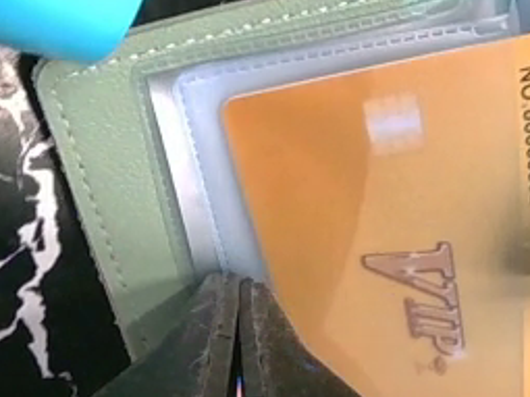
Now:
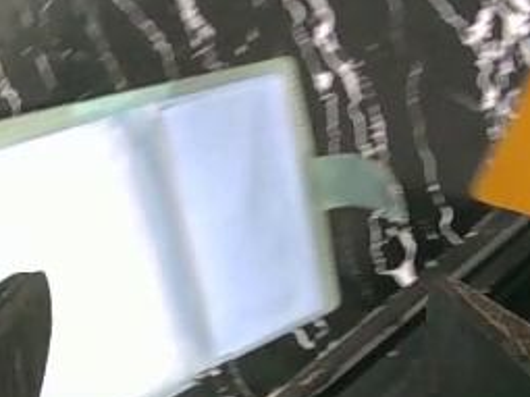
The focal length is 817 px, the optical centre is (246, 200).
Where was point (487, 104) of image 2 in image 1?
out of view
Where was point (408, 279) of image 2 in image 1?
out of view
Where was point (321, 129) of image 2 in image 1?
out of view
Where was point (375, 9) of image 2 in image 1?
out of view
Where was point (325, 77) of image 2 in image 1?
out of view
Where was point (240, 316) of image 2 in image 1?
out of view
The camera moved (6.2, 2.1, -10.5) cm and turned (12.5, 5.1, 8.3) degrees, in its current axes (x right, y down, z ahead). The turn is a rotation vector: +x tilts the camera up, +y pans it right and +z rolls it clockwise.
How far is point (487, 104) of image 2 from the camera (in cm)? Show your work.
Same point in image 1: out of view, so can't triangulate
Depth: about 40.2 cm
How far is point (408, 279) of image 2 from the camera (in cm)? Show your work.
Same point in image 1: out of view, so can't triangulate
Depth: about 36.8 cm
